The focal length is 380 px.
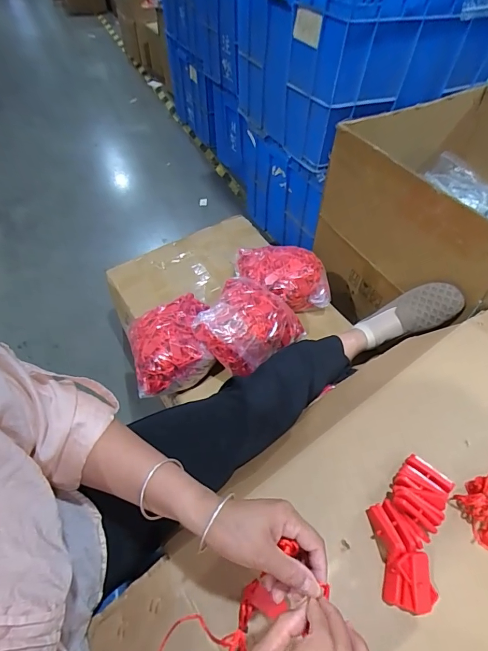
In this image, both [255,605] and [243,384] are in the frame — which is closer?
[255,605]

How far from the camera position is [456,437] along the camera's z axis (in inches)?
21.42

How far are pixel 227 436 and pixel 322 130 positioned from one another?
0.847m

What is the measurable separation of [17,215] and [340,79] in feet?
4.721

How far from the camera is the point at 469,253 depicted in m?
0.743

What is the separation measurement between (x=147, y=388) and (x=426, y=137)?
3.281ft

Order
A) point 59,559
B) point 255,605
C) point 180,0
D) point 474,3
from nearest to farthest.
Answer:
point 59,559, point 255,605, point 474,3, point 180,0

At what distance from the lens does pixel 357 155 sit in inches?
36.19

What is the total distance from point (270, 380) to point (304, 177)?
0.752 m

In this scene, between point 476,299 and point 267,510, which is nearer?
point 267,510

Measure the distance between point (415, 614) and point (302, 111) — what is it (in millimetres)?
1103

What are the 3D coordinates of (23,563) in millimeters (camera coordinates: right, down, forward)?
(-162, 175, 282)

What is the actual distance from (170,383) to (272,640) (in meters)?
0.523

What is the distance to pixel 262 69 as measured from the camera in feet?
3.699

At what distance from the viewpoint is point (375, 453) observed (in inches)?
20.82

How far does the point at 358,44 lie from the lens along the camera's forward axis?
0.860 metres

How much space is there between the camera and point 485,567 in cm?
44.6

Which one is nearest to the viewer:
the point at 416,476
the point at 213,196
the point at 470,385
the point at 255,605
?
the point at 255,605

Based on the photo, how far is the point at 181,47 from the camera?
184.1 cm

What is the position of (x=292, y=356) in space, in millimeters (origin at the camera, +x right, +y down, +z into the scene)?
(88, 55, 684)

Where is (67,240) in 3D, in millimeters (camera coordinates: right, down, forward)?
(-699, -338, 1516)

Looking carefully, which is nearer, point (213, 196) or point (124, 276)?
point (124, 276)

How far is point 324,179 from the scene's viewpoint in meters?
1.061
